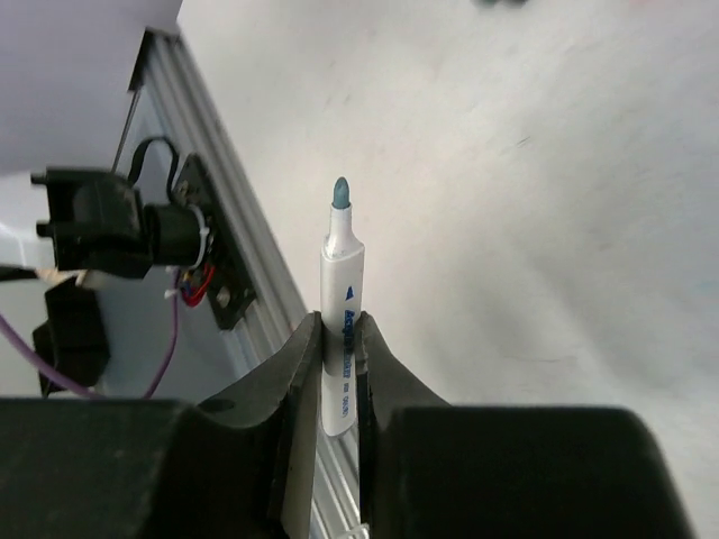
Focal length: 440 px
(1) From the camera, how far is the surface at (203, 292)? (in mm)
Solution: About 468mm.
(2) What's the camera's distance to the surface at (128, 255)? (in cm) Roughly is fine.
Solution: About 38cm.
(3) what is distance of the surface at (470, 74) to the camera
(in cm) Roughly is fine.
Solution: About 25cm.
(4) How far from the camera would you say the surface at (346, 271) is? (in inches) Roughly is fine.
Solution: About 5in.
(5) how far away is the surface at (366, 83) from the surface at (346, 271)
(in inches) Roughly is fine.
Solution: About 8in.
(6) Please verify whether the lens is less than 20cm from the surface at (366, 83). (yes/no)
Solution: No.
